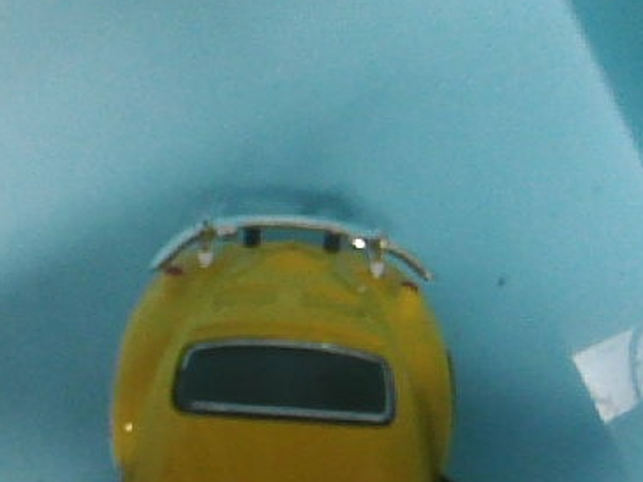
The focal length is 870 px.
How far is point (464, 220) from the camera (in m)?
0.145
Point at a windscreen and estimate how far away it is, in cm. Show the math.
Location: (291, 380)
Edges: (179, 373), (392, 387)
Size in the image = √((392 - 179)² + (387 - 373)²) = 213 px
Real size ≈ 2.6 cm
Distance = focal length × real size / size in the image = 870 × 2.6 / 213 = 10.6 cm
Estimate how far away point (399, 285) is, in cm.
13.4
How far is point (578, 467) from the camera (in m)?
0.150
